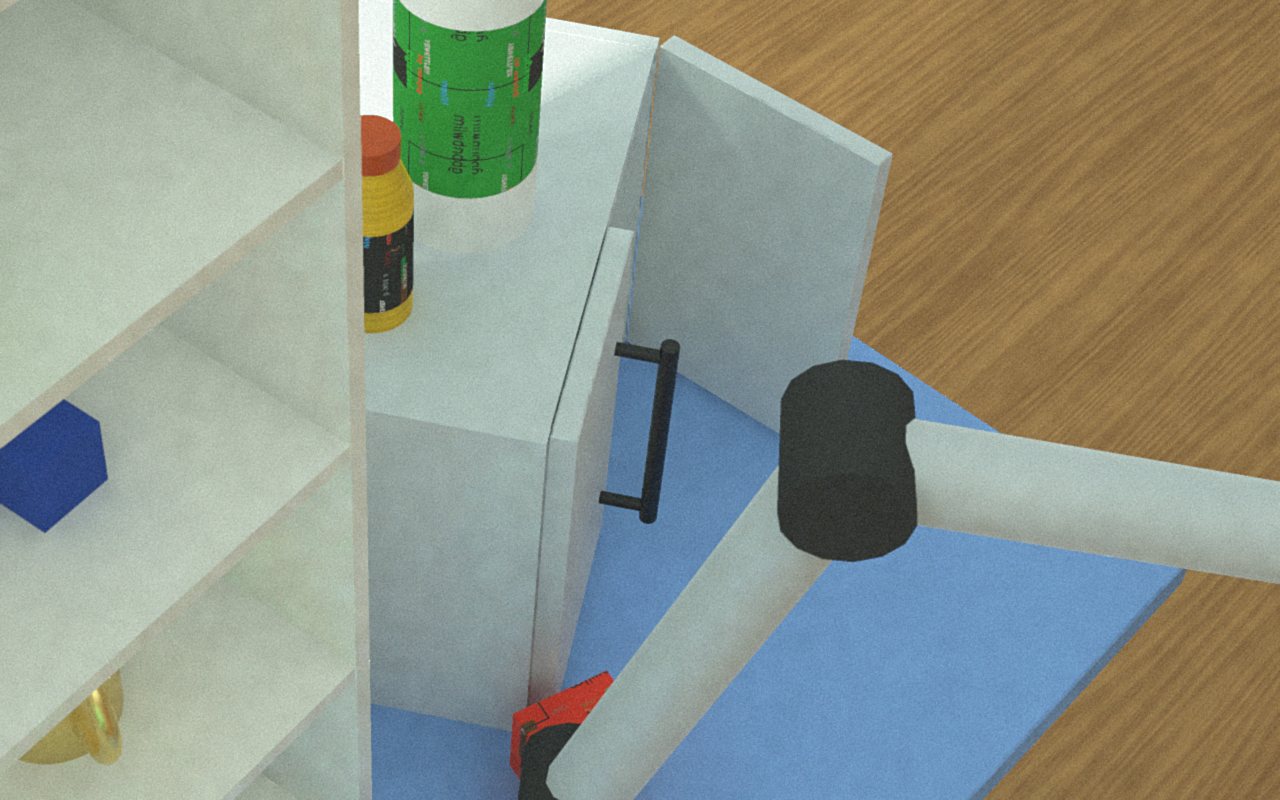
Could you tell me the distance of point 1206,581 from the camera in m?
2.546

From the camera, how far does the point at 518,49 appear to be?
43.03 inches

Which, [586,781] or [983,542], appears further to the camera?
[983,542]

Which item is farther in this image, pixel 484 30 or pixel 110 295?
pixel 484 30

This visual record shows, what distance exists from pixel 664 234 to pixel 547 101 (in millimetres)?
169

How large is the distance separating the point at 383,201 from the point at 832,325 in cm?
37.6

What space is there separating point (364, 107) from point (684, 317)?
0.946ft

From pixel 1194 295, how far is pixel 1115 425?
266 mm

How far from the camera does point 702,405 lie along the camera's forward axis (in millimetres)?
1473

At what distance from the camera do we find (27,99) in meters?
0.857

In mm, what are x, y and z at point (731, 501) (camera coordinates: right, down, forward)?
(58, 64, 1420)

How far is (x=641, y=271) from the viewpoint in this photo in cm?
144.7

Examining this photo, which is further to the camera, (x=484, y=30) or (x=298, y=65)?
(x=484, y=30)

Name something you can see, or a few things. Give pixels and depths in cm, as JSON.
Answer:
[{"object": "block", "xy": [52, 465], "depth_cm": 90.9}]

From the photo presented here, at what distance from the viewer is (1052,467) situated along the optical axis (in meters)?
0.930

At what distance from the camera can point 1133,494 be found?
3.068 feet

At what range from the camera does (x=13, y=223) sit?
812 mm

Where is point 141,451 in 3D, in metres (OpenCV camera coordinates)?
(-0.215, 0.022, 0.963)
